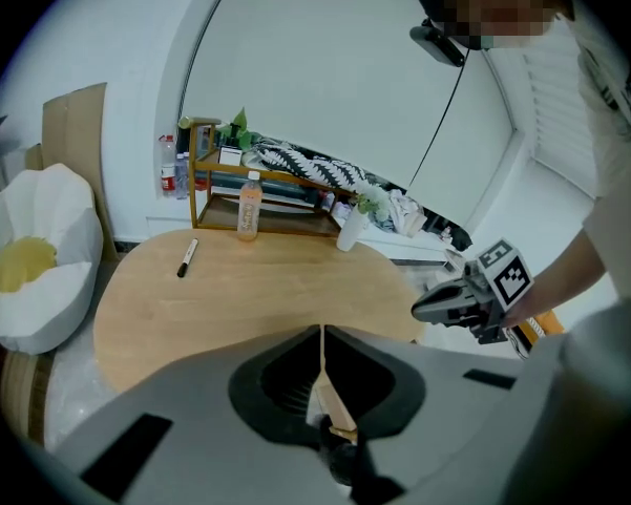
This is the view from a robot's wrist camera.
<question>Checking: how far is the wooden shelf rack at (267, 190) from my camera right now?</question>
<answer>108.4 cm</answer>
<question>dist the orange-filled bottle at (249, 210) to the white vase at (351, 229)?</question>
<answer>37.0 cm</answer>
<question>Can you tell me which is farther away, the white vase at (351, 229) or the black marker at (187, 255)?</question>
<answer>the white vase</answer>
<question>please estimate depth for the orange-filled bottle at (249, 210)</question>
<answer>44.2 cm</answer>
<question>If I'm looking through this camera, how far away is pixel (358, 296)?</question>
<answer>47.0 cm</answer>
<question>What's the camera's distance to the oval wooden table at (281, 286)?</question>
<answer>41.7 cm</answer>
